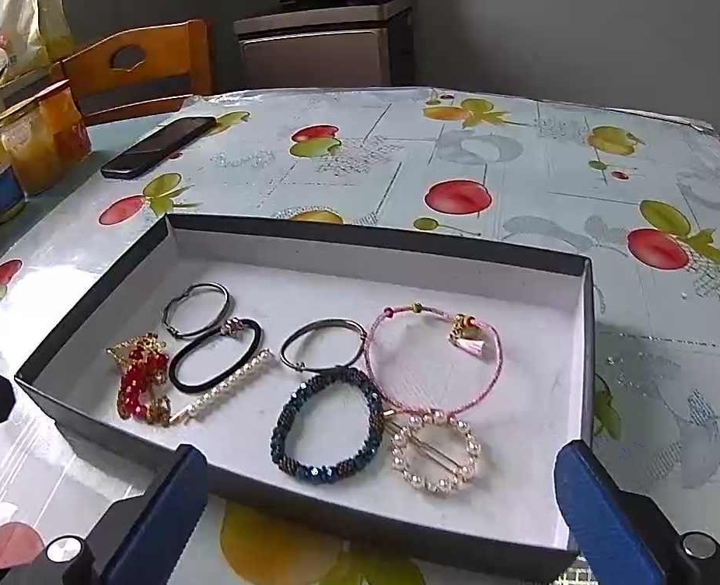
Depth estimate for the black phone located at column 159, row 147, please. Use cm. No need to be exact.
Close to 55 cm.
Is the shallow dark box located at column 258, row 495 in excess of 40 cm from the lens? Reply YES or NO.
NO
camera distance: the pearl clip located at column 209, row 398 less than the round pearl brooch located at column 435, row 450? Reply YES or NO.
NO
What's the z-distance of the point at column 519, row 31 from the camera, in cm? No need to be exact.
Approximately 118 cm.
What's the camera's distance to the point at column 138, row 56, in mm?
The camera is 799 mm from the point at column 138, row 56.
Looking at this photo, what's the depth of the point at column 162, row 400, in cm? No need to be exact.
I'd estimate 25 cm.
